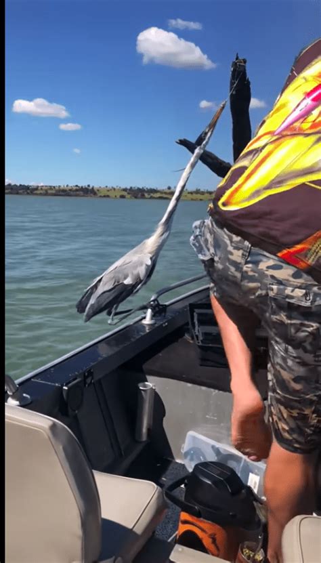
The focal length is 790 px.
- How far is the heron at (143, 253) from where the picture was taken?
- 9.3 ft
- i need the depth for the plastic container at (223, 455)
- 8.3 ft
- Let me know whether pixel (282, 375) is farther from the camera than 11 ft. (Y/N)
- N
- Depth order question: does pixel (114, 385) come after pixel (296, 278) going away from the camera? (Y/N)
- Y
- Let me know the depth of pixel (240, 127).
- 9.0 ft
- Kindly provide the distance between the heron at (143, 253) and pixel (114, 385).
- 1.6 ft
- Give an estimate of the distance between pixel (296, 278) and the plastic container at (223, 455).
- 3.2 ft
